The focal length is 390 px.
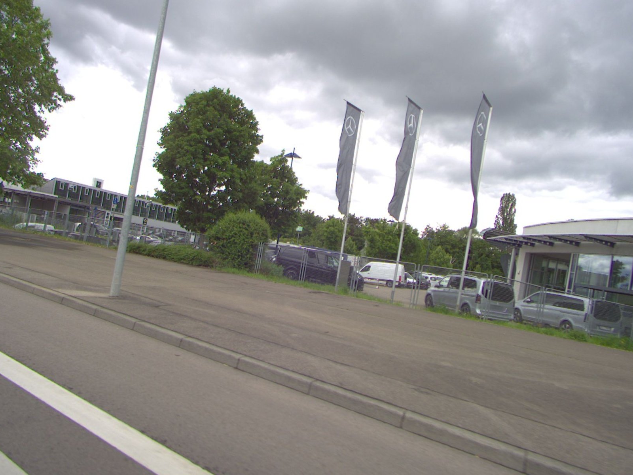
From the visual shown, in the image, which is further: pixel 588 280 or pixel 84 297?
pixel 588 280

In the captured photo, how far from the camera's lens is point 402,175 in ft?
49.6

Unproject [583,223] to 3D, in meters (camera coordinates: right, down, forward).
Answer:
(15.71, -0.78, 23.81)

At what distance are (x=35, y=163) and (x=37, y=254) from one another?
16634mm

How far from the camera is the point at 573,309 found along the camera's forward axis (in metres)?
14.9

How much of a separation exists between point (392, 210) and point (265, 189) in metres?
13.9

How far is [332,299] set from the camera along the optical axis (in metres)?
13.1

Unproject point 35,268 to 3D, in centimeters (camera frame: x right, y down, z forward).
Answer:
(-703, 75, 942)

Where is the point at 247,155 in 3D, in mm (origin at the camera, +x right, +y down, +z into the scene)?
(-3962, -4480, 22232)

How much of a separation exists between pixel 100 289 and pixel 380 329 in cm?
587

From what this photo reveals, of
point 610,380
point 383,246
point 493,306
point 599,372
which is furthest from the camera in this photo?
point 383,246

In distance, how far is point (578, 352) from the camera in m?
9.54

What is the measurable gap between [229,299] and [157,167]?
15.9 meters

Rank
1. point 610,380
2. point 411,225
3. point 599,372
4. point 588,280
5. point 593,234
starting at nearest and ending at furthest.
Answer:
point 610,380 < point 599,372 < point 593,234 < point 588,280 < point 411,225

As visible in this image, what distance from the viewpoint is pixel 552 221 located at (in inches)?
1036

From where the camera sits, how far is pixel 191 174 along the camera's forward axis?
20.8 meters

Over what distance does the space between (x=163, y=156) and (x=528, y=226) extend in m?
25.4

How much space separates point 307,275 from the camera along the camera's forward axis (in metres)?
17.3

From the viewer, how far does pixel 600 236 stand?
20.6 metres

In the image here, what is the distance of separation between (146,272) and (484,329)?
34.7 ft

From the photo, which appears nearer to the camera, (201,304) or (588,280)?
(201,304)

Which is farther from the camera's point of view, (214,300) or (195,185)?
(195,185)

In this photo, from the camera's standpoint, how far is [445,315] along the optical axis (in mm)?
13207
